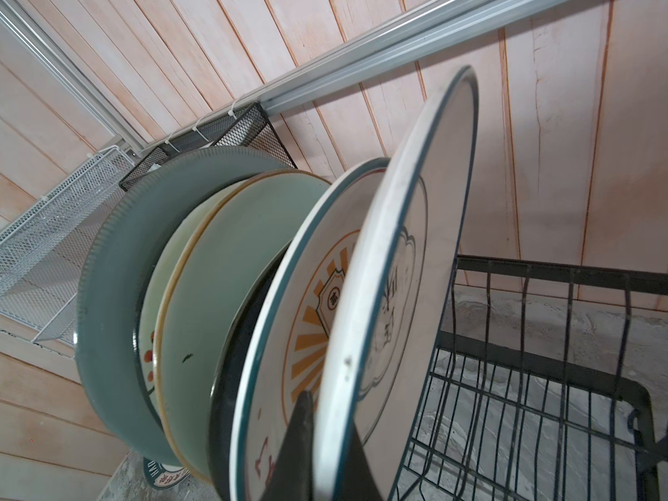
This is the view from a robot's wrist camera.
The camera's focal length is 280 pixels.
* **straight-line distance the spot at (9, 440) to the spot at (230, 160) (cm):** 75.7
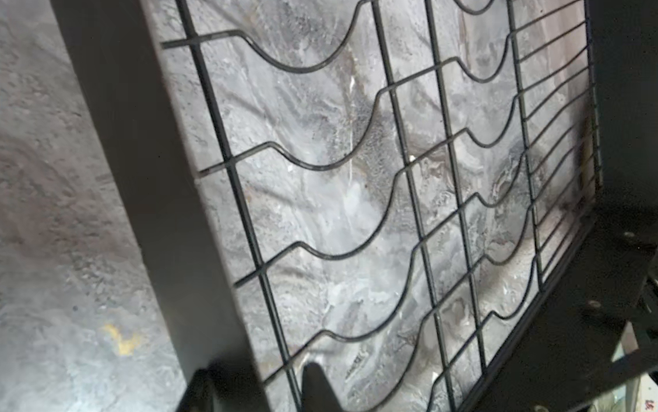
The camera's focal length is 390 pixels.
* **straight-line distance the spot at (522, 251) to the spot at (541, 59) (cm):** 14.8
